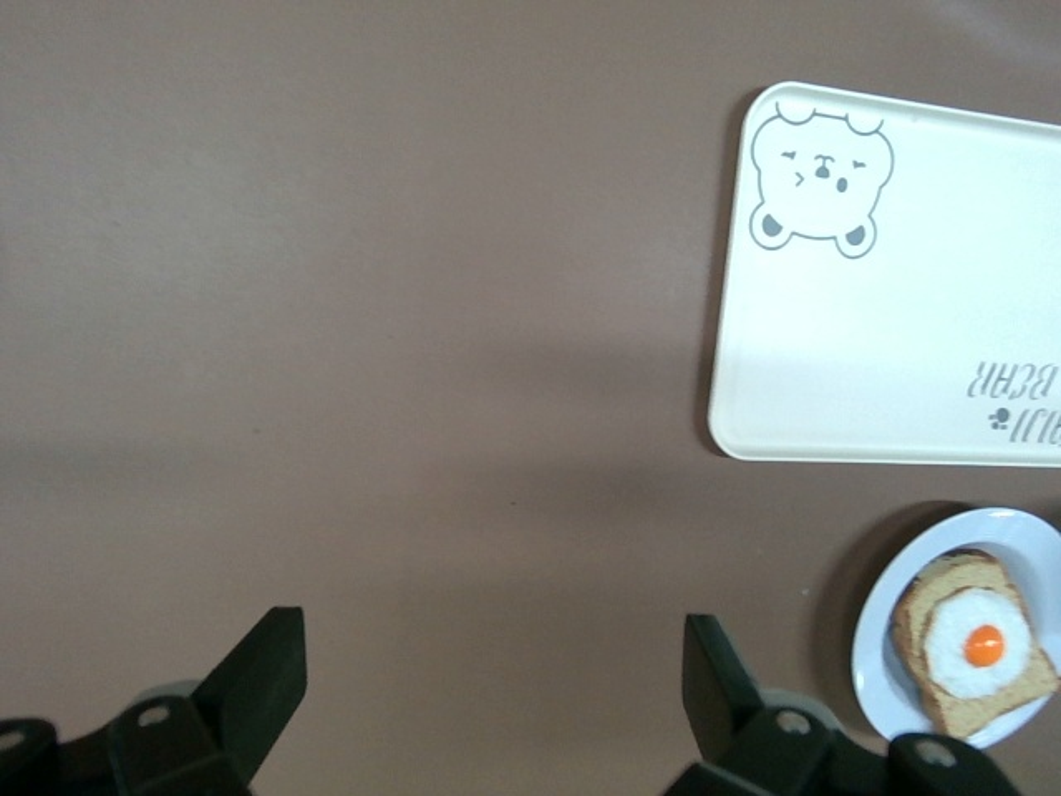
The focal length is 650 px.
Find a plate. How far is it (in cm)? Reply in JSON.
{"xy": [1022, 539], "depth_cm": 51.7}
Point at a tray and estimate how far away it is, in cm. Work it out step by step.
Location: (889, 327)
Endpoints: (884, 462), (892, 101)
Size in the image = √((892 − 884)² + (462 − 101)²) = 361 px
Real size ≈ 27.2 cm
Distance = focal length × real size ÷ size in the image = 650 × 27.2 ÷ 361 = 49.0 cm
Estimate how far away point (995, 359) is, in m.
0.517
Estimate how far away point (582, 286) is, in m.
0.443
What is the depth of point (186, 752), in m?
0.098
